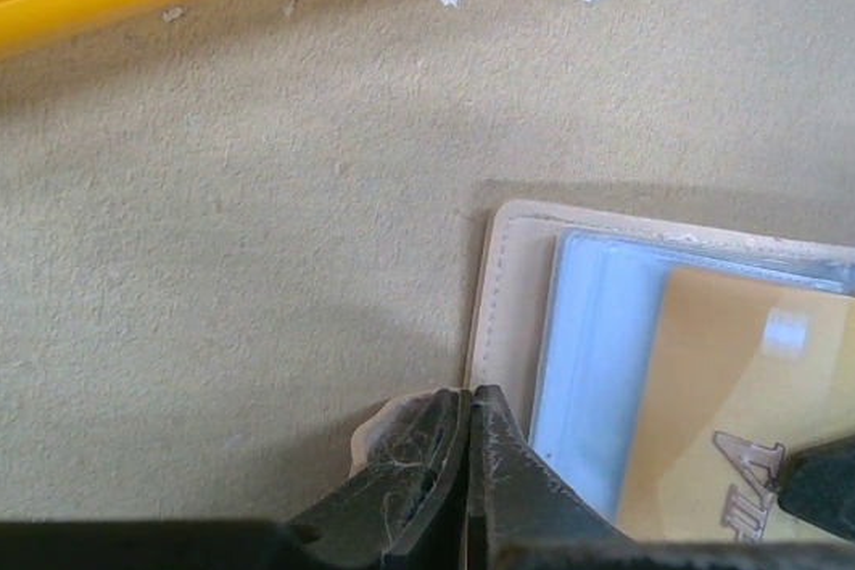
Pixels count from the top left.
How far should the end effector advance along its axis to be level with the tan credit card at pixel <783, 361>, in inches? Roughly 0.4 inches.
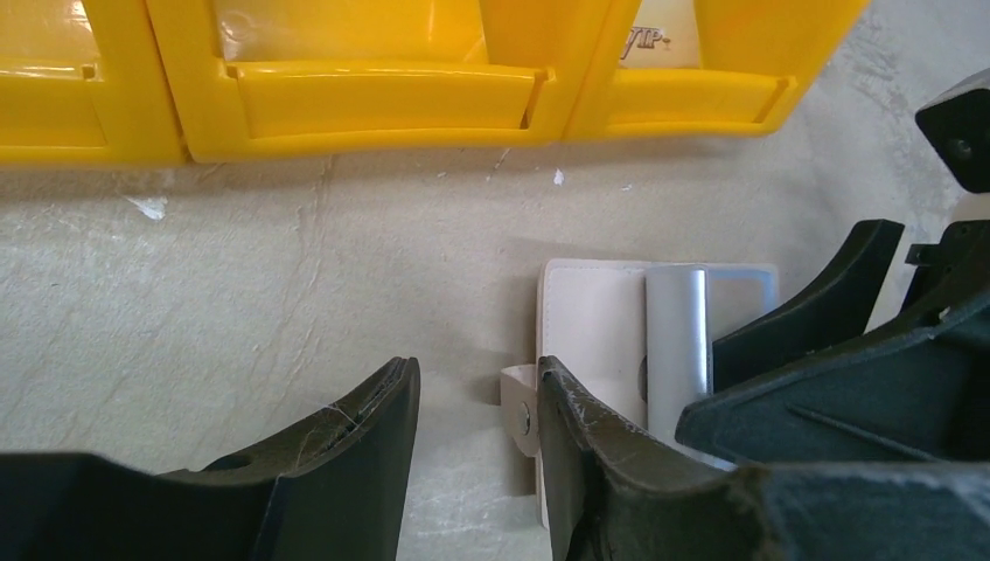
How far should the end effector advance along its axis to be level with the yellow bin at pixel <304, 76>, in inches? Roughly 2.0 inches.
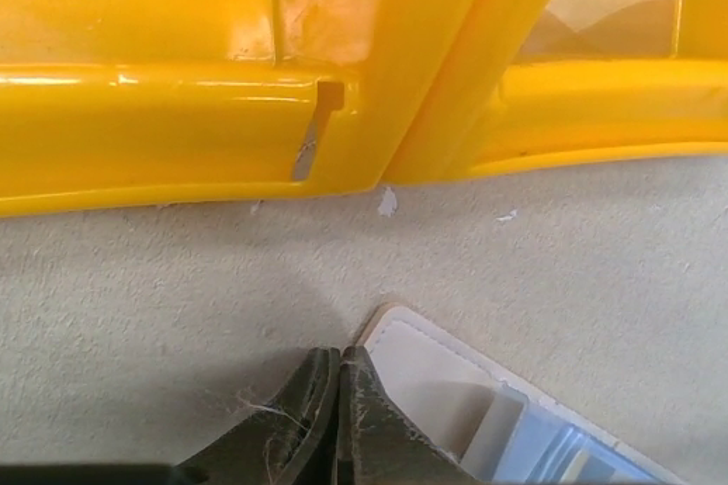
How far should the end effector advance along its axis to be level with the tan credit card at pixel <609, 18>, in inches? Roughly 2.9 inches.
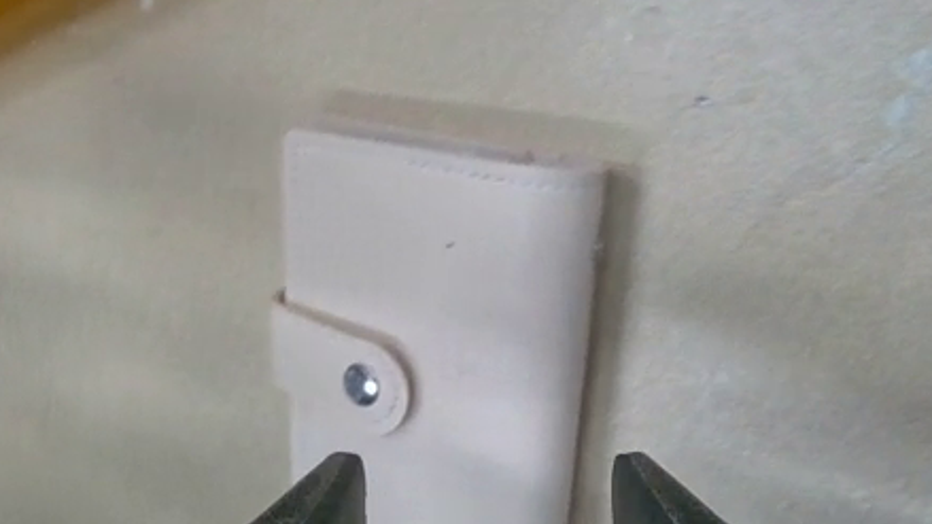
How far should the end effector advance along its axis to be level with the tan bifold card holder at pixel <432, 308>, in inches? Roughly 2.1 inches.
